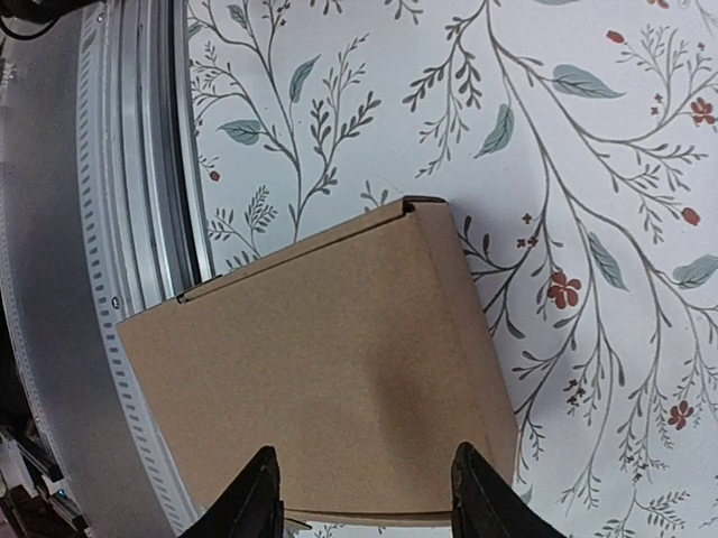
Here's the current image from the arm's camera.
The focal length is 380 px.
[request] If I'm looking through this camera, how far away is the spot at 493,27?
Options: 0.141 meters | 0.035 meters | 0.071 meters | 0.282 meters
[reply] 0.141 meters
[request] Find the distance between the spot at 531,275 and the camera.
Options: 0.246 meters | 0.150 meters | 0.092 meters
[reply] 0.150 meters
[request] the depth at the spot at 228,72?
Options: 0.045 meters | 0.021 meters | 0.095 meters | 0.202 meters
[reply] 0.202 meters
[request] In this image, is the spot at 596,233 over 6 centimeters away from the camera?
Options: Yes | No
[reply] Yes
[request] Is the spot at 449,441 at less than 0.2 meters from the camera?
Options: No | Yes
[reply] Yes
